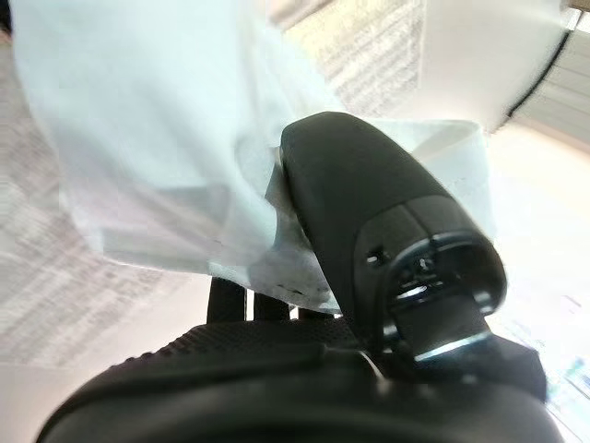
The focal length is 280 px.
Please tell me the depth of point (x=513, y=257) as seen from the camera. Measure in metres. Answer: 1.874 metres
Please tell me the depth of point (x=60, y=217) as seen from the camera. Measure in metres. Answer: 0.835 metres
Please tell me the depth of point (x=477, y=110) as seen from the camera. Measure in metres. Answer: 2.072 metres
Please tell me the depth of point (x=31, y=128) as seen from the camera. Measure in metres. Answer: 0.660 metres
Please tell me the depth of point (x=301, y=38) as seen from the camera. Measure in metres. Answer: 0.944 metres
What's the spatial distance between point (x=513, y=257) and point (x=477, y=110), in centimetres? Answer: 107.3 centimetres
